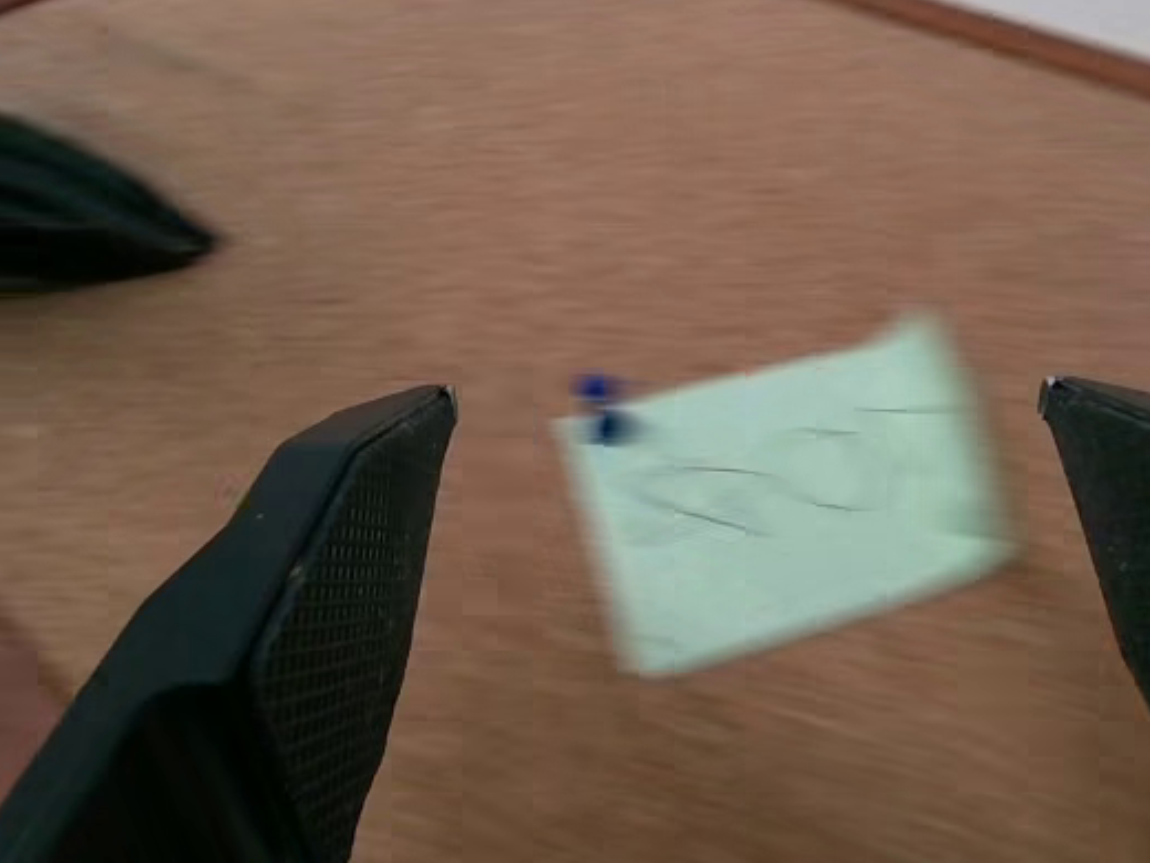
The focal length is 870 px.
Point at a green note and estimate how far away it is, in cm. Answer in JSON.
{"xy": [779, 503], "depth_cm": 15.0}
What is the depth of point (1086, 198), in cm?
21.1
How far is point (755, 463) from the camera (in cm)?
15.6
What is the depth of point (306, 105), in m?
0.23
